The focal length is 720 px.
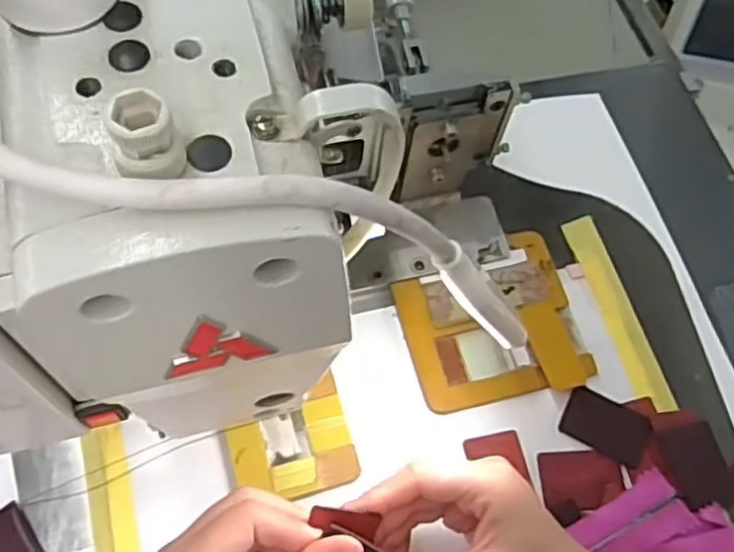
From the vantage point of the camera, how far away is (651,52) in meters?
0.625

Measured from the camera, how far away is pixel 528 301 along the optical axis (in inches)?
18.92

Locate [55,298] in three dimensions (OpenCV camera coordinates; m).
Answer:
(-0.087, 0.006, 0.200)

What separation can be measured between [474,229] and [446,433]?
5.61 inches

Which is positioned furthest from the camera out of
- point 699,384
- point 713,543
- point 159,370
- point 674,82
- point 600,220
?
point 674,82

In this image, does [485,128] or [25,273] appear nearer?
[25,273]

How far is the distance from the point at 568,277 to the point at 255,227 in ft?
1.111

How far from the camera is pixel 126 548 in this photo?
399mm

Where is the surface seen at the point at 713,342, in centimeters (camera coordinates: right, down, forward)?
(23.3, 4.4, 48.3)

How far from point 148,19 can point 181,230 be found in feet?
0.260

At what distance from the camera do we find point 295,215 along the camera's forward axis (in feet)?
0.674

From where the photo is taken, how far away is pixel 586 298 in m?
0.485

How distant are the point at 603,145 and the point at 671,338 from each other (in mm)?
163

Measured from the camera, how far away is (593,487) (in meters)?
0.435

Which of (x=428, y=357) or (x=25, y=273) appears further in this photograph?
(x=428, y=357)

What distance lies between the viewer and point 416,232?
9.35 inches

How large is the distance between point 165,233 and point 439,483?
19.9 cm

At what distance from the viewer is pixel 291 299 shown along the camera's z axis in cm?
22.9

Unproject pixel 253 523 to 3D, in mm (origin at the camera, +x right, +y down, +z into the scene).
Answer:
(-51, 110, 320)

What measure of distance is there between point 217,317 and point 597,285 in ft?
1.090

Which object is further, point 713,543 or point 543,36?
point 543,36

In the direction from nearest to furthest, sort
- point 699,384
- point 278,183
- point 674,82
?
point 278,183 < point 699,384 < point 674,82

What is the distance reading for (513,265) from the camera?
49.1 centimetres
